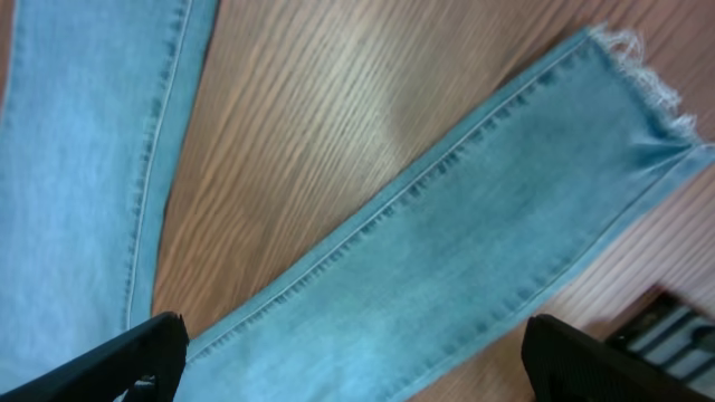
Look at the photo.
What's the camera's distance to pixel 478,195 in inches? Round it.
Answer: 11
Depth of pixel 659,293 from the viewer in inches? Round it.
Answer: 11
Please tell me the depth of pixel 63,204 as seen from the camera. Answer in inches. Round it.
Answer: 14
Compute the depth of pixel 473,49 in camera coordinates. Answer in inches. Round it.
Answer: 10
In this picture, how far from the camera is pixel 264,294 in inches? Round it.
Answer: 14
please estimate depth for pixel 317,294
Answer in inches. Round it.
Answer: 13
